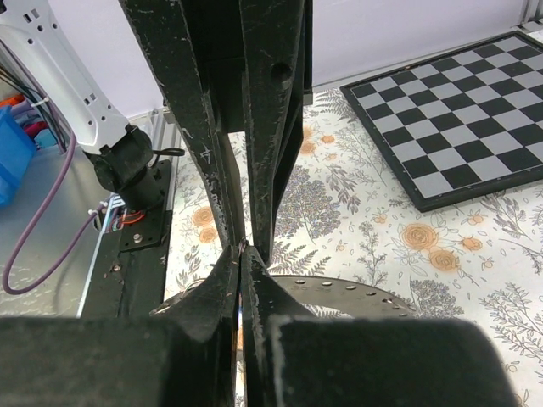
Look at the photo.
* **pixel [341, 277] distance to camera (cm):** 44.5
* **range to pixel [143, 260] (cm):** 53.0
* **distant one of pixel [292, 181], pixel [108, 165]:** pixel [292, 181]
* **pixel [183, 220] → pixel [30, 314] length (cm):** 26.2
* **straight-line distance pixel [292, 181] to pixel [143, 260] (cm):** 25.4
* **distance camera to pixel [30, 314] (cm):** 50.8
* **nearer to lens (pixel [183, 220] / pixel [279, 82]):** pixel [279, 82]
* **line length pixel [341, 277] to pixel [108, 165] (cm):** 34.3
